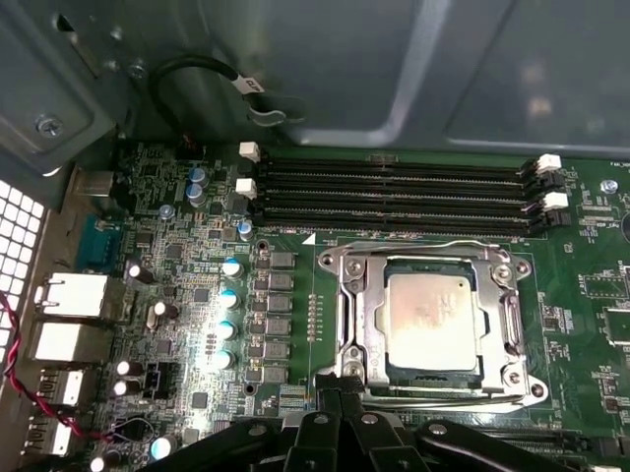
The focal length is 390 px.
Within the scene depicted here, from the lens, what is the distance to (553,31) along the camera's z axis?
136 mm

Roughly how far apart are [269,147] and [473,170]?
108 mm

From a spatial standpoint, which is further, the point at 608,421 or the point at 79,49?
the point at 608,421

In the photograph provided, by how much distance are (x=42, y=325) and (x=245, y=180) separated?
3.98 inches

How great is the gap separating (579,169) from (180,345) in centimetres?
22.2

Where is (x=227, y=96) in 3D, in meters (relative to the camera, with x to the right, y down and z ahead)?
(-0.040, -0.066, 0.177)

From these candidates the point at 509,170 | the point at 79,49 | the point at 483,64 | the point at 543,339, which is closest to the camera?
the point at 79,49

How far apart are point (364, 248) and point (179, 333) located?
9.4 centimetres

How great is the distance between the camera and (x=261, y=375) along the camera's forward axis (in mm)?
171

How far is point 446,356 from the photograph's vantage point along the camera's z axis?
0.550 ft

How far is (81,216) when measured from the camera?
0.18m

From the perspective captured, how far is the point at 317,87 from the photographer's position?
17.3 centimetres

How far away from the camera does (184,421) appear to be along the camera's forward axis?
16.6cm

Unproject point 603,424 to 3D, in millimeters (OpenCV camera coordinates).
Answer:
(125, 79, 166)

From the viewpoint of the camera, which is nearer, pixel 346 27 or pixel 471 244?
pixel 346 27

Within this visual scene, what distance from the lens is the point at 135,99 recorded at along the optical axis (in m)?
0.17

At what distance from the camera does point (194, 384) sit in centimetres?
17.1

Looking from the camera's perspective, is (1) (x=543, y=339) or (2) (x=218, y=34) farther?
(1) (x=543, y=339)

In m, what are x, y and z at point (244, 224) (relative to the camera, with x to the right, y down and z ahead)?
(-0.034, -0.008, 0.186)

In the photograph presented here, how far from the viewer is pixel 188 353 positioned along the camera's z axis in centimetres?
17.5

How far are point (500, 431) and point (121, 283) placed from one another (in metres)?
0.17

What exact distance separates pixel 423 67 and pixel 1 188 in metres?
0.16

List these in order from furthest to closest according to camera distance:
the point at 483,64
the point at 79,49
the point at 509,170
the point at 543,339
the point at 509,170 → the point at 543,339 → the point at 483,64 → the point at 79,49
